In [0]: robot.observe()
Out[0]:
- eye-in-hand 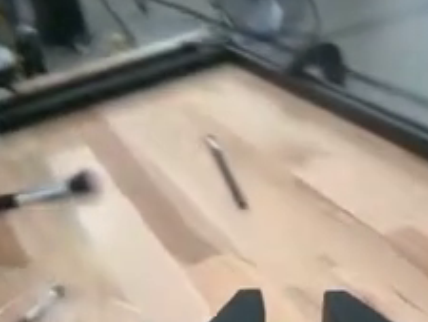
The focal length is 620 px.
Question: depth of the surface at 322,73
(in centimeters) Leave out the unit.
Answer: 69.2

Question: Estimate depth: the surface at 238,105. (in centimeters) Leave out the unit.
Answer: 68.1

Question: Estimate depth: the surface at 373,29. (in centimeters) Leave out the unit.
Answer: 356.1

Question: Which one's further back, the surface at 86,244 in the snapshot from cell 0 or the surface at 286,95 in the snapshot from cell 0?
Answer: surface at 286,95 in the snapshot from cell 0

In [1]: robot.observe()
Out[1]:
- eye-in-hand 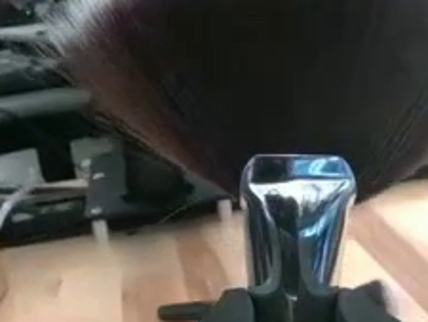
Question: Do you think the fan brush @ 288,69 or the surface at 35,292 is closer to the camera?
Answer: fan brush @ 288,69

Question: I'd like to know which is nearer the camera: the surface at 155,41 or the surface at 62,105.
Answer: surface at 155,41

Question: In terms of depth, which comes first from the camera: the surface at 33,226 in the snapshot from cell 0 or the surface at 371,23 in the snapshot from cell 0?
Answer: surface at 33,226 in the snapshot from cell 0

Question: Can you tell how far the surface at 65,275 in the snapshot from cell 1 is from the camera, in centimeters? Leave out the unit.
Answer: 45.8

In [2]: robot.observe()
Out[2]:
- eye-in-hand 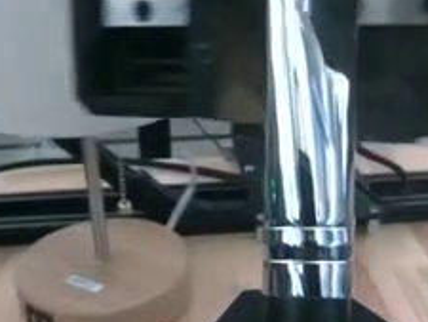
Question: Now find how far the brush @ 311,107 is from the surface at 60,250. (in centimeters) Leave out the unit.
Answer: 45.9

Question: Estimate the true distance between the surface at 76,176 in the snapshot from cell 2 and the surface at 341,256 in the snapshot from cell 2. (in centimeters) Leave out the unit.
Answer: 62.9

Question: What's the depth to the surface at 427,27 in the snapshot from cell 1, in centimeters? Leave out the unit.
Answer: 9.6

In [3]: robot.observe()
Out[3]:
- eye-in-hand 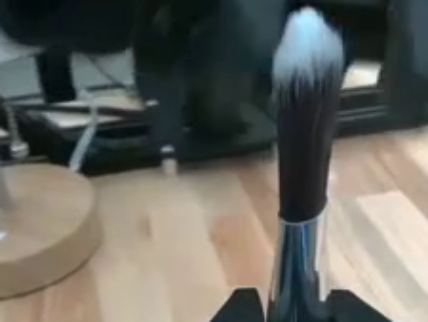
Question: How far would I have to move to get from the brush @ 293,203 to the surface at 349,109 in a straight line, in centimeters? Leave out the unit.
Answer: 57.0

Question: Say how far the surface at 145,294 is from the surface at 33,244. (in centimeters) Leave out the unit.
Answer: 8.7

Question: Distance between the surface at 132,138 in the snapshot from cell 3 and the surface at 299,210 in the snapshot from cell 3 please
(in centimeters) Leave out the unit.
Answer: 51.7

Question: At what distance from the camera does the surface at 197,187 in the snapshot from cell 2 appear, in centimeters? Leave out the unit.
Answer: 62.5

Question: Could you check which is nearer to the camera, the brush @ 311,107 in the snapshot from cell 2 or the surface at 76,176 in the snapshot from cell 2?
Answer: brush @ 311,107 in the snapshot from cell 2

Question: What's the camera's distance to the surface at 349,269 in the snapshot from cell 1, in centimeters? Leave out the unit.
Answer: 41.0

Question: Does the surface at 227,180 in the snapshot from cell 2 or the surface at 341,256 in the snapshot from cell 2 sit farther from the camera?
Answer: surface at 227,180 in the snapshot from cell 2

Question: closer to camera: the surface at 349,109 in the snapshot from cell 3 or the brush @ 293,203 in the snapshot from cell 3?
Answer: brush @ 293,203 in the snapshot from cell 3

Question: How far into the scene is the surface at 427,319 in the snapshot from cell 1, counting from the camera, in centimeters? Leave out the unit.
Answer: 34.1

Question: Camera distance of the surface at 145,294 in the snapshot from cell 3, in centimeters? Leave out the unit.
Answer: 43.5

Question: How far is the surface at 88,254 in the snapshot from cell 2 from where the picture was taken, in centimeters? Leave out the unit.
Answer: 50.6

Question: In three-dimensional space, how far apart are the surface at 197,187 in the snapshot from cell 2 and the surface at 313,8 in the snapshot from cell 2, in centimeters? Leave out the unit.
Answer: 54.4

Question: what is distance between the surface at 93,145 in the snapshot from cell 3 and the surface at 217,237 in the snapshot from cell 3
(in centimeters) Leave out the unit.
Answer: 16.6

